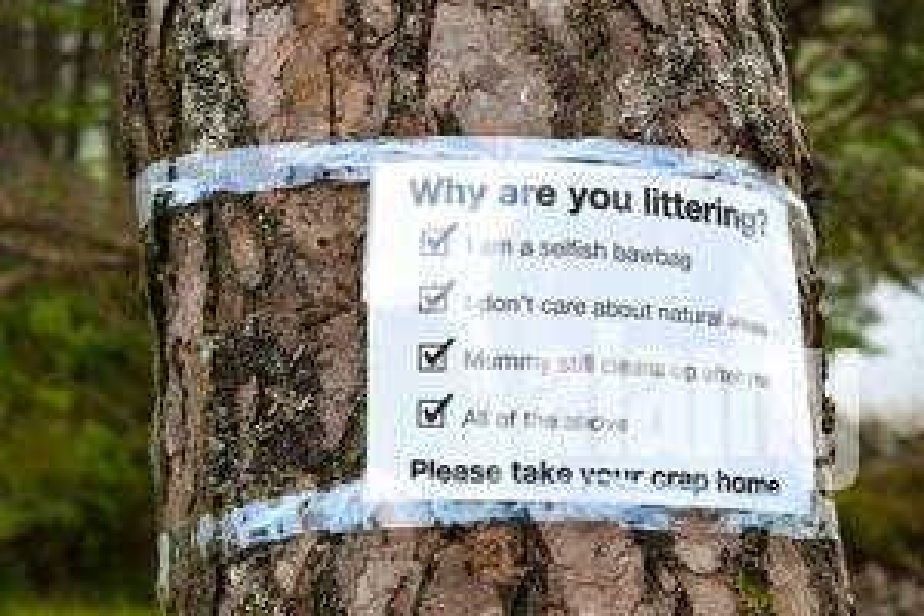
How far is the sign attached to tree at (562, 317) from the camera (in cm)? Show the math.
Endpoints: (365, 336), (804, 336)
Real size ≈ 31.7 cm
Apparent size = 804 − 365 = 439 px
Focal length ≈ 1940 px
Distance from the camera = focal length × real size / apparent size = 1940 × 31.7 / 439 = 140.1 cm
